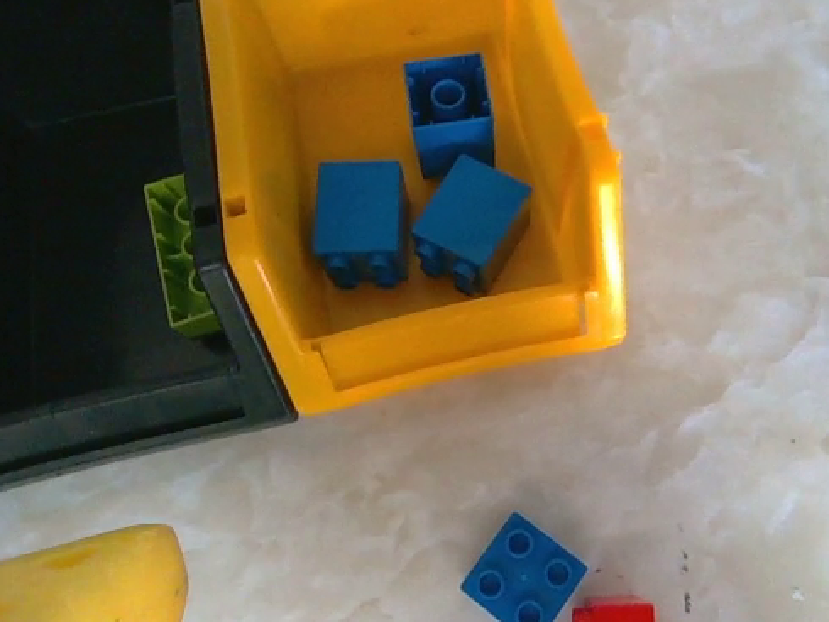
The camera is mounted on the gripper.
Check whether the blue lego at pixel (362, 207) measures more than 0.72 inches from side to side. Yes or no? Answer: Yes
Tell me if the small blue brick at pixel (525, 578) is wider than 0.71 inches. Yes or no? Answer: Yes
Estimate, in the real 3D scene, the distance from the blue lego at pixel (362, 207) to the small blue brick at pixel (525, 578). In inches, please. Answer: 6
